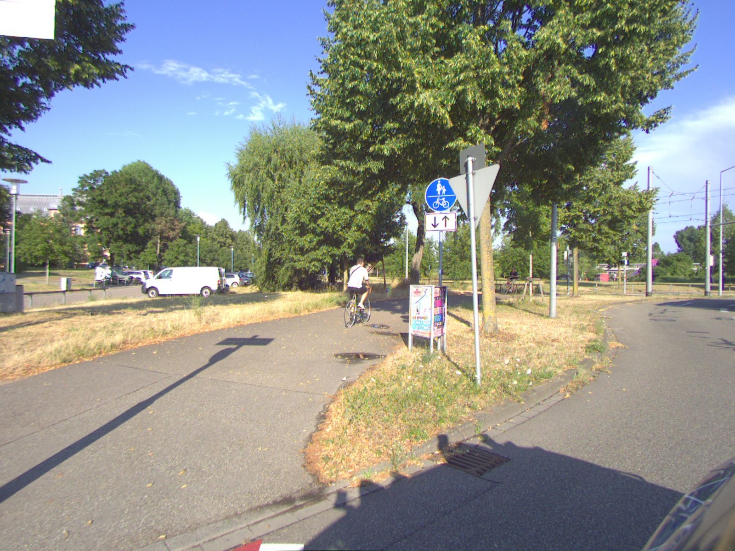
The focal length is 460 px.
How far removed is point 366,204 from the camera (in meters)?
26.2

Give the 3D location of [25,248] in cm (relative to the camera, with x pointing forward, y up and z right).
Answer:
(3250, 194, -2577)

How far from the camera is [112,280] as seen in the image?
143 feet

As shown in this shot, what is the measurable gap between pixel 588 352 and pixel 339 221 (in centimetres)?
1451

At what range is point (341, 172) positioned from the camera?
10728 mm

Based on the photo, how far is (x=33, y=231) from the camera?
3338cm

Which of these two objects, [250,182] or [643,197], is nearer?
[250,182]

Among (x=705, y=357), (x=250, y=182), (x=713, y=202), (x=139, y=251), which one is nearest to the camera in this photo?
(x=705, y=357)

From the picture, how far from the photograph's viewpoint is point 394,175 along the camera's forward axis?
1088cm

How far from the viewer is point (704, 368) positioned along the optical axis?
7746 millimetres

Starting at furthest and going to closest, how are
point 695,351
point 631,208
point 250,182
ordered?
point 631,208, point 250,182, point 695,351

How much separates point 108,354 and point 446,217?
20.7 ft

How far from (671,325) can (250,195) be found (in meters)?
19.9

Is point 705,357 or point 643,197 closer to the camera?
point 705,357

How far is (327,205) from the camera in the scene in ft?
73.8

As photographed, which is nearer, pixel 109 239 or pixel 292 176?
pixel 292 176

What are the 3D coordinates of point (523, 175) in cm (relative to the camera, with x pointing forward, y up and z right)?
(1309, 271, 433)

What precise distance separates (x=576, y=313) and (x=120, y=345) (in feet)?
45.4

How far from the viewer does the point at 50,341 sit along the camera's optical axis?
798 cm

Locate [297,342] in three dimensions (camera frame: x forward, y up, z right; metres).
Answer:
(9.08, -1.30, -1.41)

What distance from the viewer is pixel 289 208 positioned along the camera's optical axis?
84.6 feet

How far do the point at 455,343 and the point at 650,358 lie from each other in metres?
3.35

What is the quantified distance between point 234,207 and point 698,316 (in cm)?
2307
